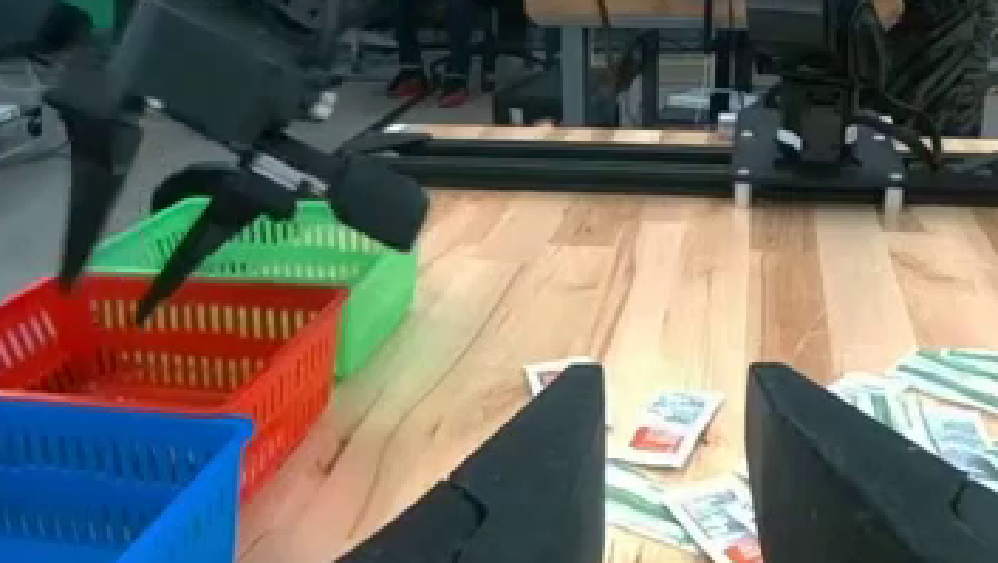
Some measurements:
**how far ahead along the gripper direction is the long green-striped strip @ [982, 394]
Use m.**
The approach-axis offset between the TCP and the long green-striped strip @ [982, 394] is 0.278 metres.

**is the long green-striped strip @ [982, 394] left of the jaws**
nope

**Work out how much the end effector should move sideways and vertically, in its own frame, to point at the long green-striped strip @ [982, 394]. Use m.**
In the gripper's frame, pointing the fingers straight at the long green-striped strip @ [982, 394] calls for a shift of 0.167 metres to the right and 0.150 metres down.

